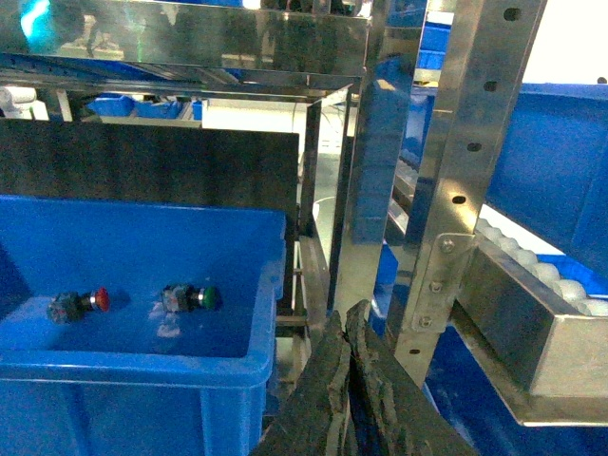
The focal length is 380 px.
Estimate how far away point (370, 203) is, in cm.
31.7
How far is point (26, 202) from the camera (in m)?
0.561
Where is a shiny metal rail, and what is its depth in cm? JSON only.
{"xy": [492, 32], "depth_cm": 28.6}
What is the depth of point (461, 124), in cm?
31.9
